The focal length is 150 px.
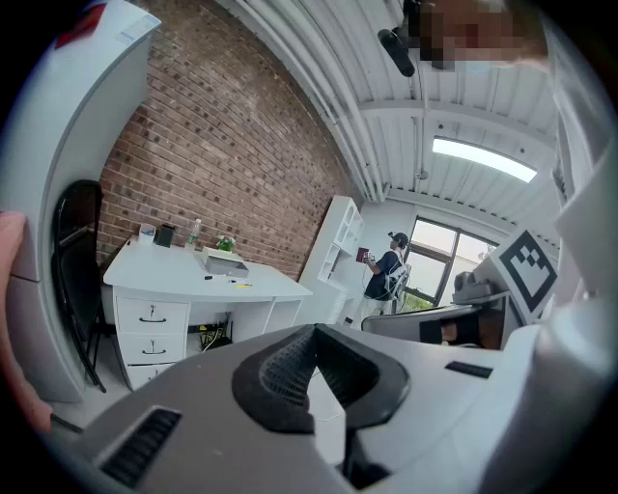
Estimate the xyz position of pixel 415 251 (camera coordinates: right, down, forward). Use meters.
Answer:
(2.023, -0.039, 2.427)

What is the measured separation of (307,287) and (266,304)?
90.1 centimetres

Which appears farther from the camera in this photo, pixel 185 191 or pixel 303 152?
pixel 303 152

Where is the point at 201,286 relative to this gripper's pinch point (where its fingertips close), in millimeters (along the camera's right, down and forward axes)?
(-457, 82, 405)

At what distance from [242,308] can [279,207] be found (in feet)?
3.138

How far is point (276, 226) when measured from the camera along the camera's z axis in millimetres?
1405

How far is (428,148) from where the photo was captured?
4.170ft

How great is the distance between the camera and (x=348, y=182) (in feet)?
6.984

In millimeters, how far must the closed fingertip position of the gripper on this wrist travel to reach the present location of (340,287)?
1694

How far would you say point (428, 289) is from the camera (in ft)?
7.242

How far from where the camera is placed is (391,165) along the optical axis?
1.941m

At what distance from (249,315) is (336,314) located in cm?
111.0

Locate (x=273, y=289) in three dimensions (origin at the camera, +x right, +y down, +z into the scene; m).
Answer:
(-0.217, 0.221, 0.846)

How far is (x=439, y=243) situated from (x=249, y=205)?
3130 millimetres

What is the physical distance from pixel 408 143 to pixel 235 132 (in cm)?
199.9

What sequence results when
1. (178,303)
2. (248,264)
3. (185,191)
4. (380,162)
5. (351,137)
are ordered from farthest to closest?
(380,162) > (351,137) > (248,264) > (185,191) > (178,303)

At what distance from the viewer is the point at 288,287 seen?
3.381 ft

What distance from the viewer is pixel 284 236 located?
1.524 metres

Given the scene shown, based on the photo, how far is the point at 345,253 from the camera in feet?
7.791

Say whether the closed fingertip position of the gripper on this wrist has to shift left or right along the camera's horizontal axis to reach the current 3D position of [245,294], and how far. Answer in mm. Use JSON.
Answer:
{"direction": "left", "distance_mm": 310}

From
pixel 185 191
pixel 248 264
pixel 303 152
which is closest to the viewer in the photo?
pixel 185 191

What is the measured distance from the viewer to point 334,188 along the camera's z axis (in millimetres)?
1911

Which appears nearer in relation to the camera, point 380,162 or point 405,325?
point 405,325

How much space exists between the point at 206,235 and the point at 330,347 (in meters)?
1.153

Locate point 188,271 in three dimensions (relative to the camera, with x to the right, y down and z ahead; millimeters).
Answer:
(-562, 85, 560)

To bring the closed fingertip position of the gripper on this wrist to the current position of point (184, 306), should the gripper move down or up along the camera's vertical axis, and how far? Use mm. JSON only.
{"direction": "down", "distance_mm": 166}

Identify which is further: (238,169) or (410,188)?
(410,188)
